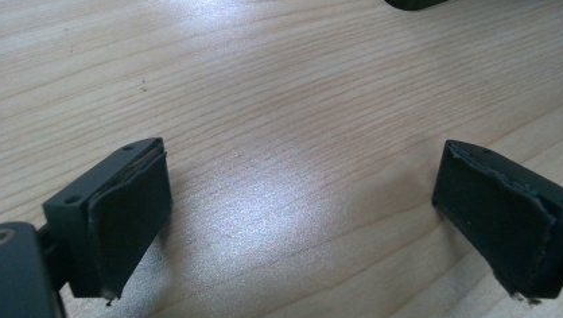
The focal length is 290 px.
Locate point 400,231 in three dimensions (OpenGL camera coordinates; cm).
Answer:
(3.9, -2.3, -9.4)

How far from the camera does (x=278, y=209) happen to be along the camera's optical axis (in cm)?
9.6

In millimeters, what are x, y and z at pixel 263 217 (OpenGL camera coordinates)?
(-6, -19, -95)

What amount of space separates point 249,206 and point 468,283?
7.2 centimetres

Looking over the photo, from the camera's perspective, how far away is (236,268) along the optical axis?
88 mm

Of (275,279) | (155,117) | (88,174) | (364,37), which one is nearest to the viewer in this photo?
(88,174)

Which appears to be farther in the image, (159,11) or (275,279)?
(159,11)

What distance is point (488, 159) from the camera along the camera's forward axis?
0.241ft

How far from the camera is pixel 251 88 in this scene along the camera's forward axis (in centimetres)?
11.5

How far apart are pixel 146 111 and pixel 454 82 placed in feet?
0.405

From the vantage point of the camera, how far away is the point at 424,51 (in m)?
0.126

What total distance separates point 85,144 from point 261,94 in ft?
0.215

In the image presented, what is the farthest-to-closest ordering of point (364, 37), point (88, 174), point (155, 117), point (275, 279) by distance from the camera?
1. point (364, 37)
2. point (155, 117)
3. point (275, 279)
4. point (88, 174)

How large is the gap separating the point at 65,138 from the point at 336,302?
106 mm

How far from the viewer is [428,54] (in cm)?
12.6

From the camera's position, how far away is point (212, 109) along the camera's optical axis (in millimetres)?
110

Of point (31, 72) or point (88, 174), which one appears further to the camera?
point (31, 72)

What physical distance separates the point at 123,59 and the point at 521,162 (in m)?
0.159

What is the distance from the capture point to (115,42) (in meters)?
0.122

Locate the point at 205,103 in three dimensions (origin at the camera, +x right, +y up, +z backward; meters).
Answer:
(-0.029, 0.021, -0.111)

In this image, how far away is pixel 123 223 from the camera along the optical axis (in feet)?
0.216

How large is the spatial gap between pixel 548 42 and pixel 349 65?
0.094 m
